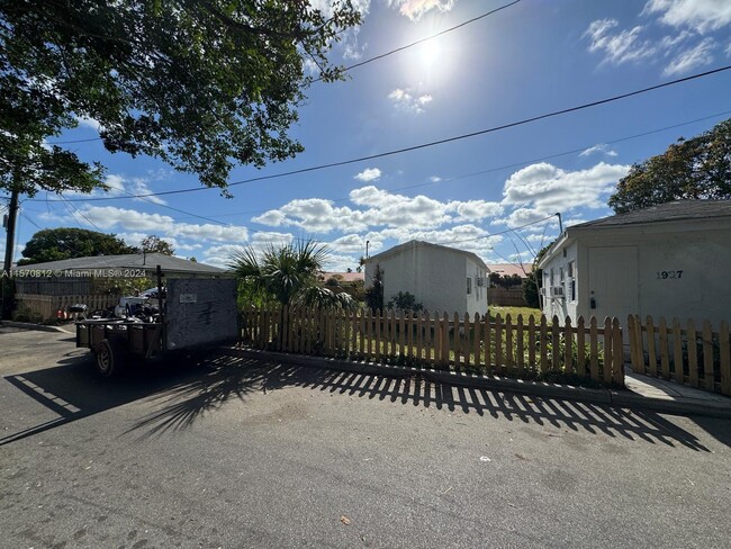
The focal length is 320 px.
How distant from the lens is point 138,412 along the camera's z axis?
4172mm

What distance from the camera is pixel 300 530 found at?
2.15 metres

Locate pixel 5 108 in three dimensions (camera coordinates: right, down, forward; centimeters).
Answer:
(-672, -309, 603)

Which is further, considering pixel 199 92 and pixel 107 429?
pixel 199 92

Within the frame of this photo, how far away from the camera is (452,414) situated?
4.16 metres

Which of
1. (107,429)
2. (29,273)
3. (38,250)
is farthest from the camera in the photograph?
(38,250)

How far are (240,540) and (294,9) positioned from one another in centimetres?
590

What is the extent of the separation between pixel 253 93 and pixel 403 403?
524 centimetres

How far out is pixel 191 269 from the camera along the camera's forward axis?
1956 cm

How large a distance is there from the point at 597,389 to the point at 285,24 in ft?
22.6

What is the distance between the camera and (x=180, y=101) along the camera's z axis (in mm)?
6047

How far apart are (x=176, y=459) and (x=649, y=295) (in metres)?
8.78

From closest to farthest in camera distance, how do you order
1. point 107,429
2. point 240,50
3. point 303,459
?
point 303,459 < point 107,429 < point 240,50

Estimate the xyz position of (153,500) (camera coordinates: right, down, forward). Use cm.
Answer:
(-161, 171, 245)

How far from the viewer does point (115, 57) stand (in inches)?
203

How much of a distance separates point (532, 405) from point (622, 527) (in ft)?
7.70

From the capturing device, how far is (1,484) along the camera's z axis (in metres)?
2.65

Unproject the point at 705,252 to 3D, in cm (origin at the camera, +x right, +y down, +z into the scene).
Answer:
(676, -44, 642)

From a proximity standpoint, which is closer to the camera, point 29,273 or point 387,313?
point 387,313

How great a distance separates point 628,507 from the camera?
7.79ft

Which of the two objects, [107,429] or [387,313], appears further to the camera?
[387,313]

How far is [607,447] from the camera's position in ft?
10.8

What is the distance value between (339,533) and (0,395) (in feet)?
19.5
